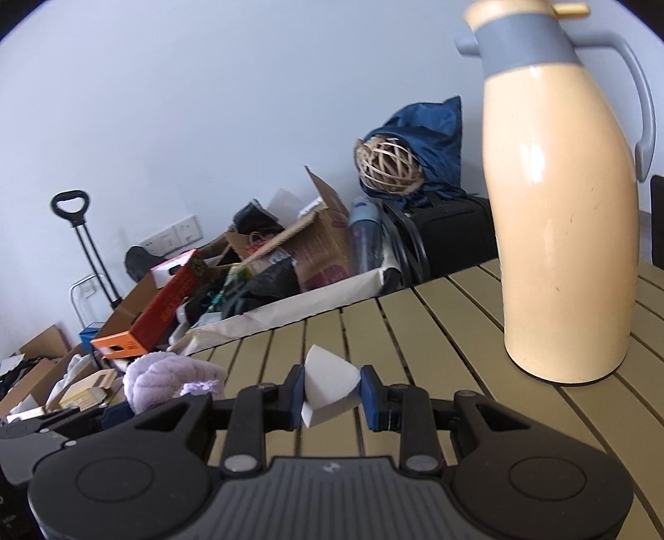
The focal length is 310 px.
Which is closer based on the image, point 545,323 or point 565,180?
point 565,180

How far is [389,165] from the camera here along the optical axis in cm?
79.8

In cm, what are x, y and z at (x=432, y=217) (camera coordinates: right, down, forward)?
(22.1, -18.3, 65.2)

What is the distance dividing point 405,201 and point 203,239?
0.693 metres

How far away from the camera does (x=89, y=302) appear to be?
1.063m

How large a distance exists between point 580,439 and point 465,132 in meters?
1.027

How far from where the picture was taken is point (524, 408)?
207mm

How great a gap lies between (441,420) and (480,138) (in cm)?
111.1

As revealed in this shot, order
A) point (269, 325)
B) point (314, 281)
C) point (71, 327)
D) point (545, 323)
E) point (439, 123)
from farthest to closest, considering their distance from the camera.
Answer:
1. point (71, 327)
2. point (439, 123)
3. point (314, 281)
4. point (269, 325)
5. point (545, 323)

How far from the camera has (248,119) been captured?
0.862m

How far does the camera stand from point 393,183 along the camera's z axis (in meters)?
0.814

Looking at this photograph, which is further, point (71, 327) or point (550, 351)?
point (71, 327)

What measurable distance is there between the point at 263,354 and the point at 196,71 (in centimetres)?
100.0

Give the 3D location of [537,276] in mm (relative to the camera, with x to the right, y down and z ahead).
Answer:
(151, -17, 193)

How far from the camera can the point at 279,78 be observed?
0.811 meters

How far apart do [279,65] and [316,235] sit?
2.205 ft

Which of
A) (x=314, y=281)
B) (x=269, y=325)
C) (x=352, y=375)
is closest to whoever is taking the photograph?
(x=352, y=375)

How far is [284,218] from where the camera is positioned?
0.880m

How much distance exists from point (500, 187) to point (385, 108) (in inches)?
33.60

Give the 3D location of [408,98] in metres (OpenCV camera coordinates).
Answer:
(0.246, -0.663, 0.842)

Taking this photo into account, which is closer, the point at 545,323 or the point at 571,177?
the point at 571,177

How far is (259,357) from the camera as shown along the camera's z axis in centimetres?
44.2

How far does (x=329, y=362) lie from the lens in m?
0.144
